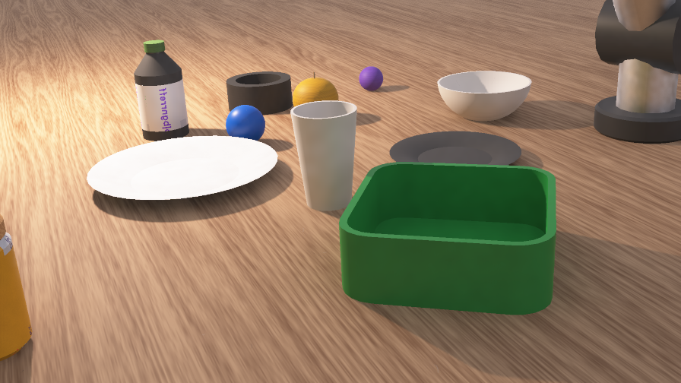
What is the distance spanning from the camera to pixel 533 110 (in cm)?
122.4

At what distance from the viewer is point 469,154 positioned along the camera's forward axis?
103.4 cm

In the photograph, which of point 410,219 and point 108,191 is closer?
point 410,219

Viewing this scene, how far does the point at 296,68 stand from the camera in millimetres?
1585

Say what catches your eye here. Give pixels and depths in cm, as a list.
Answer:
- bowl (484,101): 113.6 cm
- bin (456,215): 84.0 cm
- bottle (160,94): 114.6 cm

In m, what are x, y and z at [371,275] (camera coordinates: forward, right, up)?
(0.680, 0.027, -0.073)

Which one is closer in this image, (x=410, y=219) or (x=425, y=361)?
(x=425, y=361)

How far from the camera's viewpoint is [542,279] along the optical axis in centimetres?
65.5

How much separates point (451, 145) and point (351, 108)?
0.23 metres

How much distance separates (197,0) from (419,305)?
7.100 feet

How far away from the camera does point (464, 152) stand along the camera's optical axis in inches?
41.08

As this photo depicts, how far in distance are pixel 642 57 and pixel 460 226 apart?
402 mm

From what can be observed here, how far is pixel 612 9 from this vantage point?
1.05 metres

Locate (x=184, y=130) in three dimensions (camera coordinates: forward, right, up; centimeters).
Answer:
(118.6, -23.6, 9.3)

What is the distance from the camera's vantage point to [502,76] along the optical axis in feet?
4.08

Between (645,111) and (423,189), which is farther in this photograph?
(645,111)

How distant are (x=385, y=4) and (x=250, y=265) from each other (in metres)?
1.70

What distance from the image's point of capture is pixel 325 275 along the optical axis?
0.74 metres
